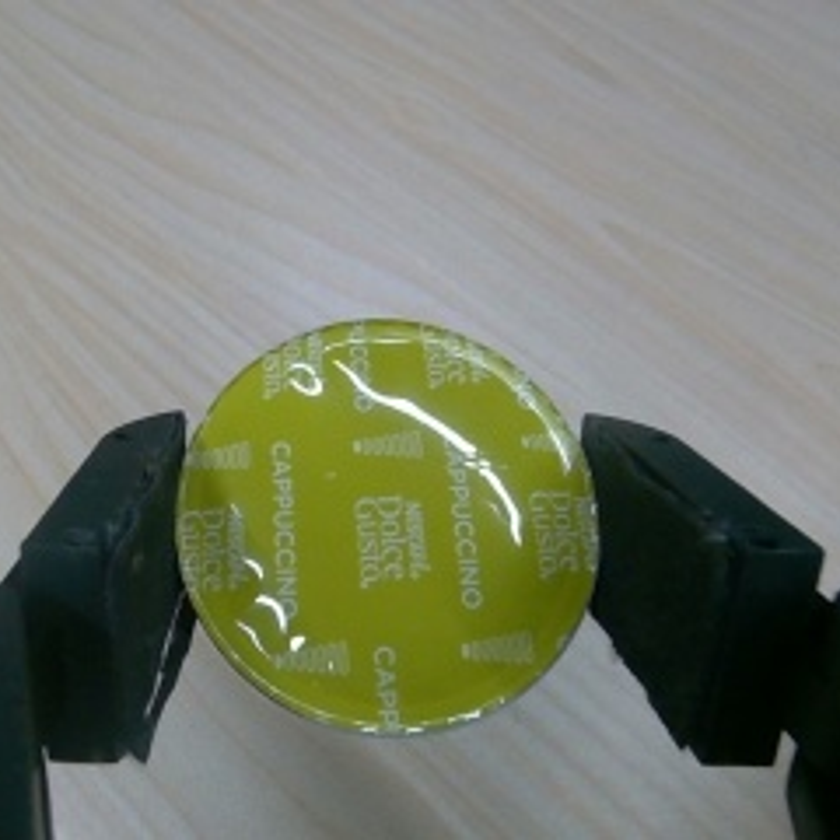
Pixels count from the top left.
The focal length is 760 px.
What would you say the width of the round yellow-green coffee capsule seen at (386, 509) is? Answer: 4.3 centimeters
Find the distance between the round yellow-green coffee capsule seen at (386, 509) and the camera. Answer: 7.9 centimeters
